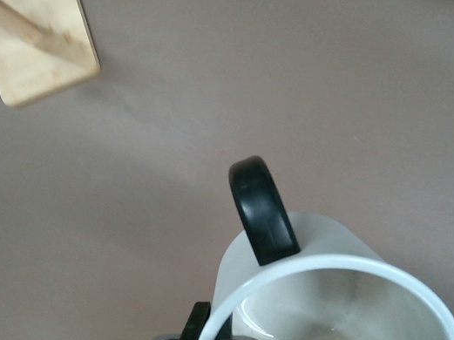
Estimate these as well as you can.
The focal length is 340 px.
Q1. The handle and the cup: which of them is farther from the lens?
A1. cup

Q2. Could a parallel gripper set to 0.03m close around the handle? Answer yes or no.
A2. Yes.

Q3. What's the real length of the handle, longest dimension? Use meters. Digits only.
A3. 0.038

